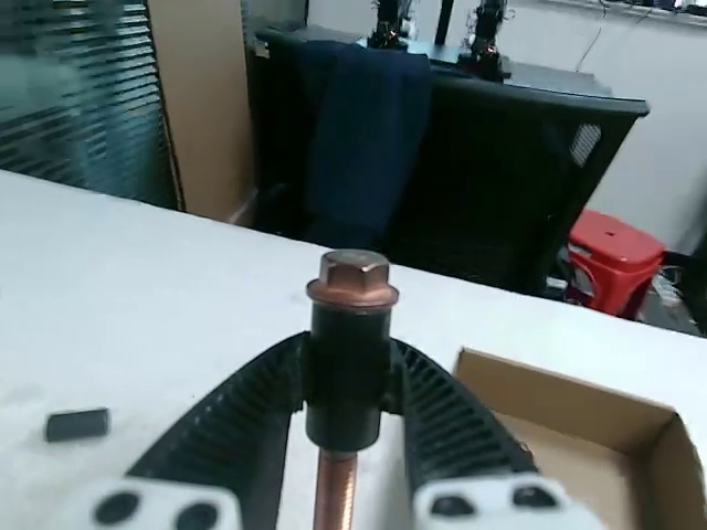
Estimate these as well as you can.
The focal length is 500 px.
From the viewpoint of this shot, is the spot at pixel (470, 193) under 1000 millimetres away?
Yep.
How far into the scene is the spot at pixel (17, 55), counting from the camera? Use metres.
0.813 metres.
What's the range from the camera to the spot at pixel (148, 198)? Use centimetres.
121.1 centimetres.
